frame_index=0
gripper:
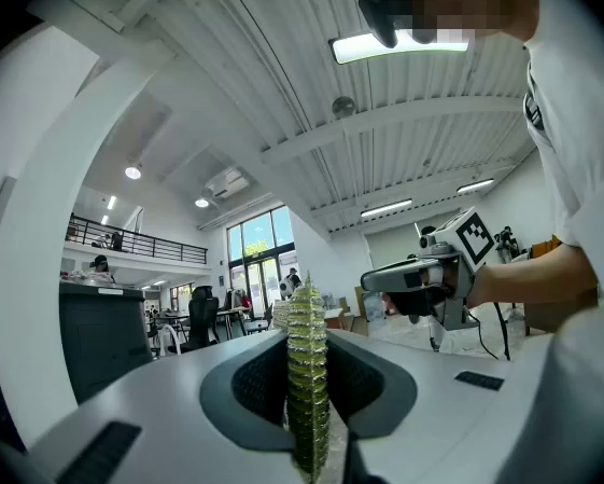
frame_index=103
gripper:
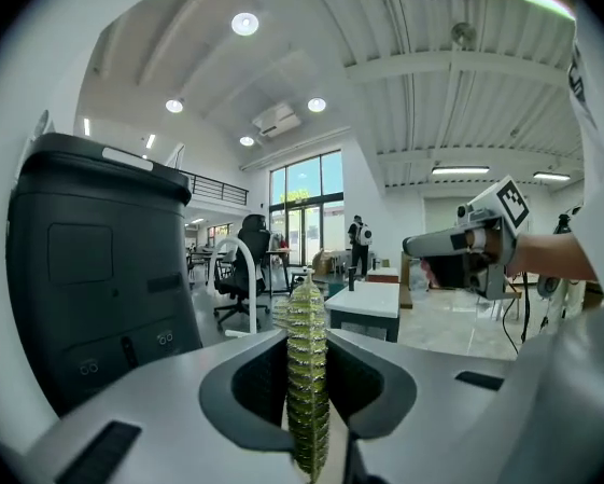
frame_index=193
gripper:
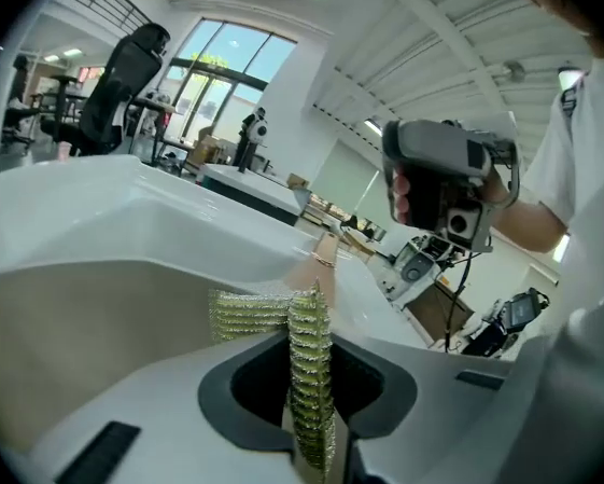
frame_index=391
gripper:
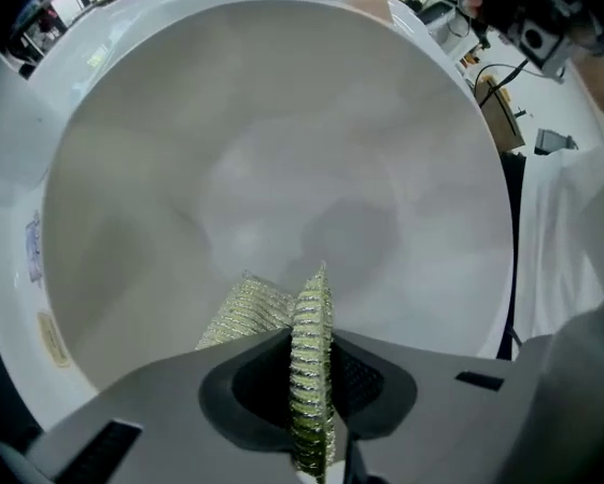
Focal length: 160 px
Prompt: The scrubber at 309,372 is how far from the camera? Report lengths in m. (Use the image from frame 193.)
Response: About 0.07 meters.

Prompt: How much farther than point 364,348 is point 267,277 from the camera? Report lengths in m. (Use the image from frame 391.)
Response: About 0.07 meters.

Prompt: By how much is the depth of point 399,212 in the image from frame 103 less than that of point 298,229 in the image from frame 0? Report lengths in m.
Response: 1.48 meters.

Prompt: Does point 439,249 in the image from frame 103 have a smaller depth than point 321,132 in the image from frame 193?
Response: Yep.

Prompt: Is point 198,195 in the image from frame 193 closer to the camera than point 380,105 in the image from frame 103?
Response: Yep.

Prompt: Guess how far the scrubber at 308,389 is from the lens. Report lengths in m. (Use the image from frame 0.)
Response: About 0.07 meters.

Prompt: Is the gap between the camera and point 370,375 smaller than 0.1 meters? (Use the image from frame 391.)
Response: Yep.

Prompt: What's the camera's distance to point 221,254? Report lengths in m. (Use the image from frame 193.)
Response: About 0.19 meters.

